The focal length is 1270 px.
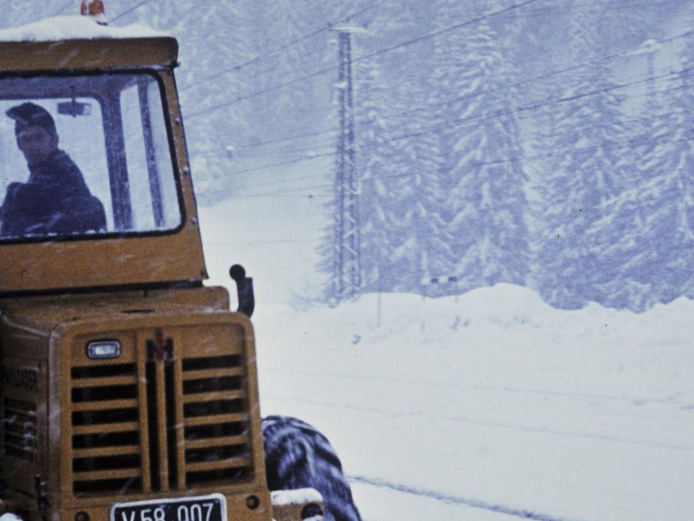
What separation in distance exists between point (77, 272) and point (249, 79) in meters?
44.1

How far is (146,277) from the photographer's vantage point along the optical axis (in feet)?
17.2

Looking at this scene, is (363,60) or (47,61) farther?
(363,60)

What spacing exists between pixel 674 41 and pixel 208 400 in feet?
160

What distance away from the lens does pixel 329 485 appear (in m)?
5.08

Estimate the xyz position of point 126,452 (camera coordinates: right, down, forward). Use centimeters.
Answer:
(-78, 68, 445)

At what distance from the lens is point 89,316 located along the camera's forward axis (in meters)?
4.59

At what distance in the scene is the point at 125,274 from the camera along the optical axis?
5209mm

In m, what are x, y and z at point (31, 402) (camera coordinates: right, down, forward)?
(-1.17, 0.52, 4.64)

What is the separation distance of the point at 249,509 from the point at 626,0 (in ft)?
162

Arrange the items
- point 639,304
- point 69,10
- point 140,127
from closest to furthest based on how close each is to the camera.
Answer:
point 140,127
point 69,10
point 639,304

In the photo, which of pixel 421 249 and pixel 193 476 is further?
pixel 421 249

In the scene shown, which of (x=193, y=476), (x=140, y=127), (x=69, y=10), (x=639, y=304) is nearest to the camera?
(x=193, y=476)

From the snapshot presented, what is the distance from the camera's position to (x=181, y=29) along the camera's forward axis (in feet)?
120

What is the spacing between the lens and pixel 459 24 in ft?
146

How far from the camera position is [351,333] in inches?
1108

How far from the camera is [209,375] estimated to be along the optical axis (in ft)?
15.1

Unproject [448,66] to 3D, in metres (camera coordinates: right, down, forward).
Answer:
(3.60, -6.92, 45.89)

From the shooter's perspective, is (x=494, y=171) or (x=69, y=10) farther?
(x=494, y=171)

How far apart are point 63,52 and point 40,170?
50 cm

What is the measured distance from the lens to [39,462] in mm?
4543

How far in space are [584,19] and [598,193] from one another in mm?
7891

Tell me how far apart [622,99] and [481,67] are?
20.9 feet
